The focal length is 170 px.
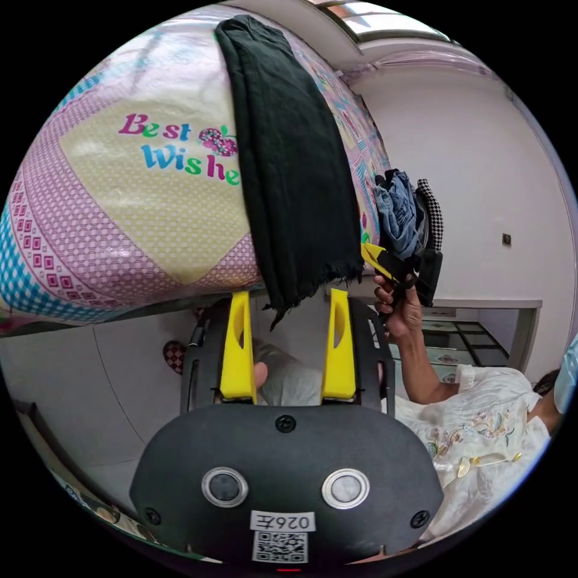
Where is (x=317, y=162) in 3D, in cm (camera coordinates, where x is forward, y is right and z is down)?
(18.3, 3.4, -17.4)

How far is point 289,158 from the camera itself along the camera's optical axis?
15.0cm

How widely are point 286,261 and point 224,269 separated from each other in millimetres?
55

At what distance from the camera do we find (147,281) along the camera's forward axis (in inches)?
3.15

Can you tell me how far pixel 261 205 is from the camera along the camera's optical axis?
0.428 feet

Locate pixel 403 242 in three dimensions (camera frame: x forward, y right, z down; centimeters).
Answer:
(53.7, 41.9, -19.2)

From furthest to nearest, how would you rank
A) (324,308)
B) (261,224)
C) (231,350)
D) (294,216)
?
(324,308), (294,216), (261,224), (231,350)

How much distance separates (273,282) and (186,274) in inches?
2.78

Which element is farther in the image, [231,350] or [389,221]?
[389,221]

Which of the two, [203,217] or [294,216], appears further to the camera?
[294,216]

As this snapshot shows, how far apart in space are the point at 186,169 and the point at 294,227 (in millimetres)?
111

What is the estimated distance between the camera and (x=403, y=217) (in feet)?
1.69

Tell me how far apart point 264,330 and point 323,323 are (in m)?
0.70

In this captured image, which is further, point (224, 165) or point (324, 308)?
point (324, 308)

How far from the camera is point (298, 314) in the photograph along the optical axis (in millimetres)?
1377

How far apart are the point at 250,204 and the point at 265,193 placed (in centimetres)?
1.7

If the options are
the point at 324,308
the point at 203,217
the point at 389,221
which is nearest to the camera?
the point at 203,217

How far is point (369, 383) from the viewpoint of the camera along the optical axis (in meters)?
0.07

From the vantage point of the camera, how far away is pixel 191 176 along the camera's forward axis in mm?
90

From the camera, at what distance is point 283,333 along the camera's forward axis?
1.25 m

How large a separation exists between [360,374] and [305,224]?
6.24 inches

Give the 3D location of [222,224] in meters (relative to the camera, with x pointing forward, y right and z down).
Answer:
(0.113, -0.051, -0.051)

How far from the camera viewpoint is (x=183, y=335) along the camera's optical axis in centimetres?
72.0
